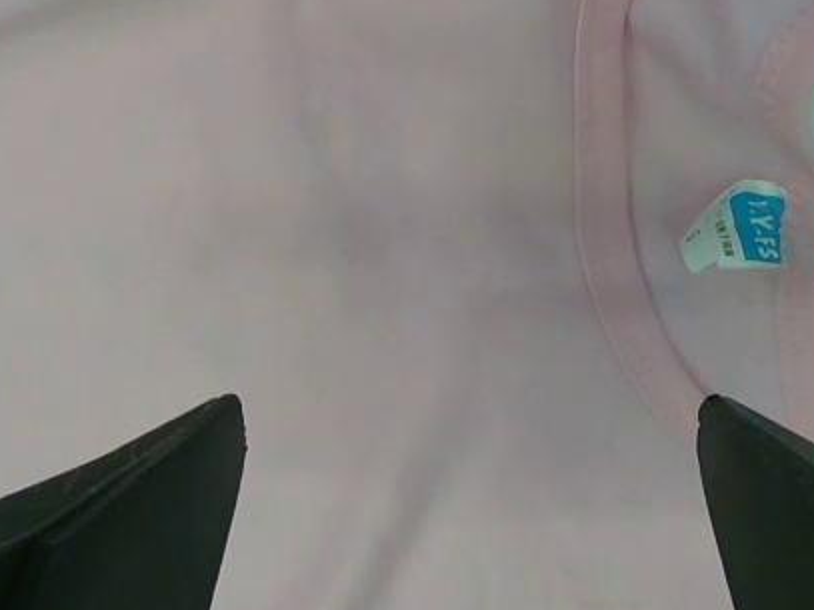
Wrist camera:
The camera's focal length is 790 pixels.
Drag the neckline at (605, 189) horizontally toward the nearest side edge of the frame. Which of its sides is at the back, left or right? Left
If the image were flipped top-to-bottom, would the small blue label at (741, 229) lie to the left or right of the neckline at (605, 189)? Right
